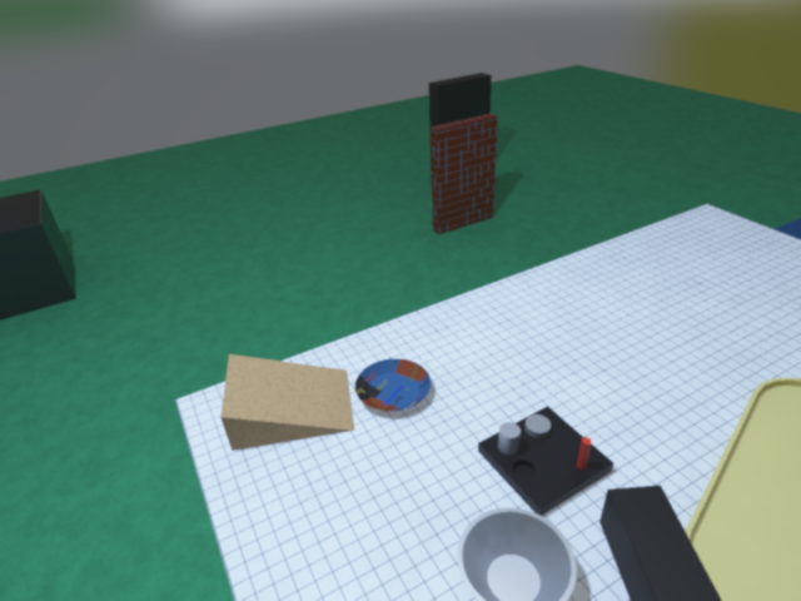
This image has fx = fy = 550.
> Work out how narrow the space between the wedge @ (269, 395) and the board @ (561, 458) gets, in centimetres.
13
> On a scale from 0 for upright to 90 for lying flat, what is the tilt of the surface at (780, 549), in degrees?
90
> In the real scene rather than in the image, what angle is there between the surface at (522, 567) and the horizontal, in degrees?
0
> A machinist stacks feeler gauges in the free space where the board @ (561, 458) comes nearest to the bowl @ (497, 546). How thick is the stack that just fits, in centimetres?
3
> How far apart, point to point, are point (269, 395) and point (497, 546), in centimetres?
28
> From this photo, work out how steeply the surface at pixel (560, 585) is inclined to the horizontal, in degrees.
56
